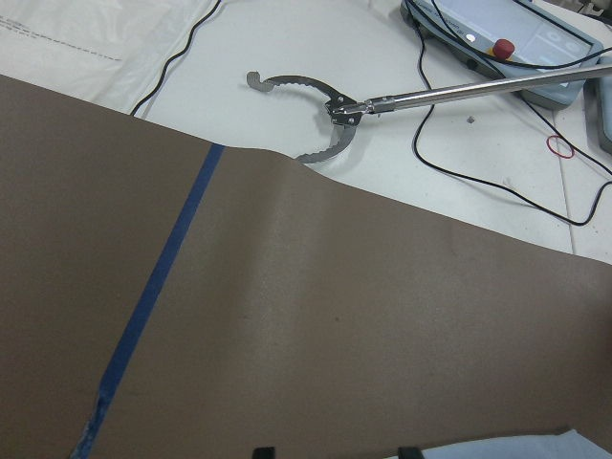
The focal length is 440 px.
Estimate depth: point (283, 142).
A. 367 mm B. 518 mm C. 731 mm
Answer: B. 518 mm
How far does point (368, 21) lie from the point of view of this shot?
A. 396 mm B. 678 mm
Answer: B. 678 mm
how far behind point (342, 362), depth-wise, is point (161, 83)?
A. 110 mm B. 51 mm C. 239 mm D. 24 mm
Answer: C. 239 mm
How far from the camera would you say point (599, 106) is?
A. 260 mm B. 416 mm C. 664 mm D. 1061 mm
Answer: C. 664 mm
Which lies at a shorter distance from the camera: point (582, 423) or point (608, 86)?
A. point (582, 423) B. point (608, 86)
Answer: A. point (582, 423)
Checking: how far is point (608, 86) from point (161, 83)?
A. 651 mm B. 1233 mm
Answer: A. 651 mm
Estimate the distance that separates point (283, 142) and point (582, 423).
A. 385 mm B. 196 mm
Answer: A. 385 mm
